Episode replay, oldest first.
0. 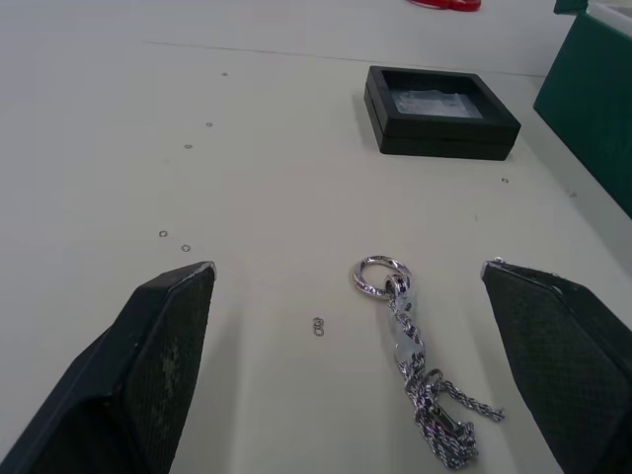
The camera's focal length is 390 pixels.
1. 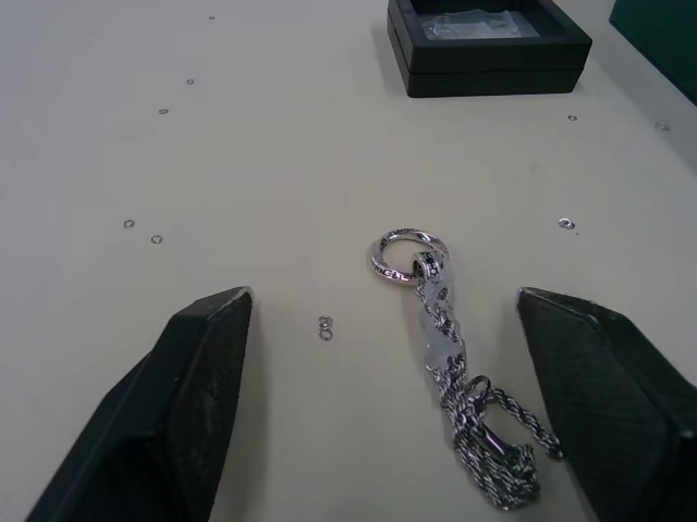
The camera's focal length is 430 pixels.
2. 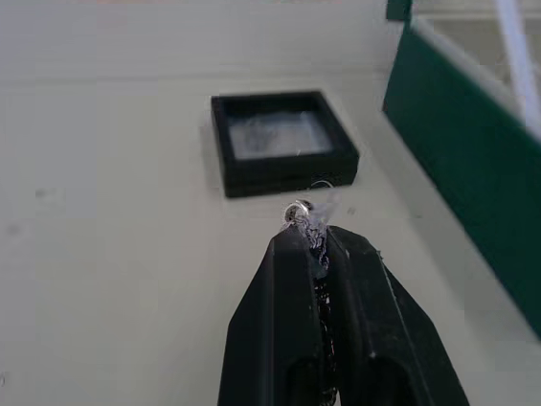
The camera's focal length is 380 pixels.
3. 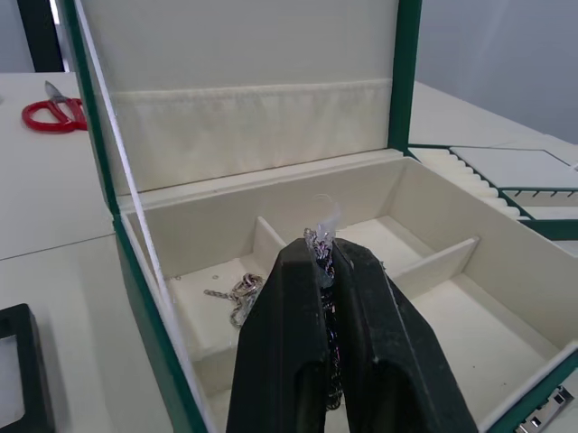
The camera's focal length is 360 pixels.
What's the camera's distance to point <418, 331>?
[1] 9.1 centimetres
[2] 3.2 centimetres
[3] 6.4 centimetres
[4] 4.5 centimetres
3
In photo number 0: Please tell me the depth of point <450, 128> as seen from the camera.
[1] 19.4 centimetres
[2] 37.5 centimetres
1
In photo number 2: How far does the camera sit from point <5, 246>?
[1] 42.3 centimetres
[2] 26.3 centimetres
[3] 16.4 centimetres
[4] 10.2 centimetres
3
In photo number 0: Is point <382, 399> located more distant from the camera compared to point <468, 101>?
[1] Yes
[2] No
2
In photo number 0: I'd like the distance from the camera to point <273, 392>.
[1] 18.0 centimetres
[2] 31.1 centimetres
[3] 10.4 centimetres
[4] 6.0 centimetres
3
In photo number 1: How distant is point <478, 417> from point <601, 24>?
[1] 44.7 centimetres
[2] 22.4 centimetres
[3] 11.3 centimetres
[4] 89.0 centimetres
2
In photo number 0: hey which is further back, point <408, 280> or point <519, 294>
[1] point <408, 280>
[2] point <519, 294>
1
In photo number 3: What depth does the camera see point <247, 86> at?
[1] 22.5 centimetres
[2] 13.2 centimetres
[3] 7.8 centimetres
1
